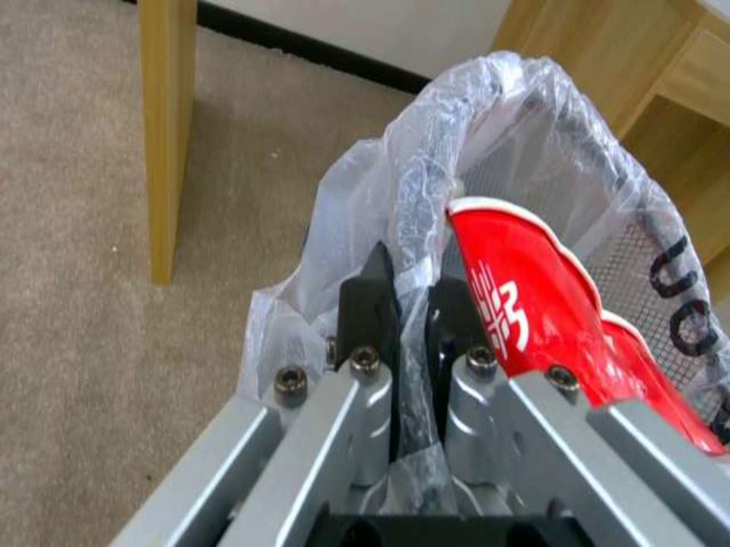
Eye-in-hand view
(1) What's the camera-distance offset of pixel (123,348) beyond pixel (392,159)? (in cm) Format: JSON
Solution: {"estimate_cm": 33.4}
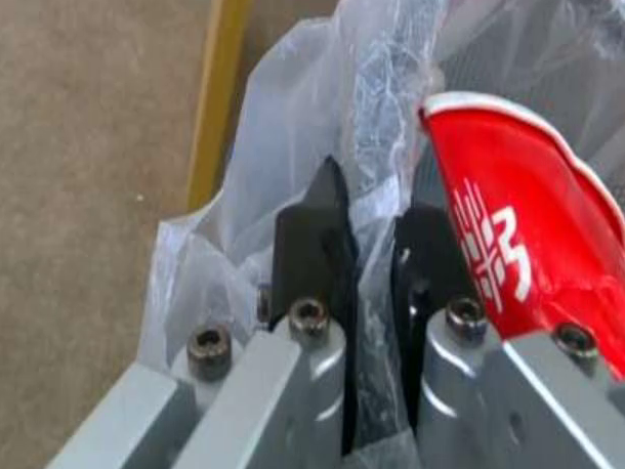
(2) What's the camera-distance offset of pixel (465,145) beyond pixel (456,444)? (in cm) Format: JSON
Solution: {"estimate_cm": 5.6}
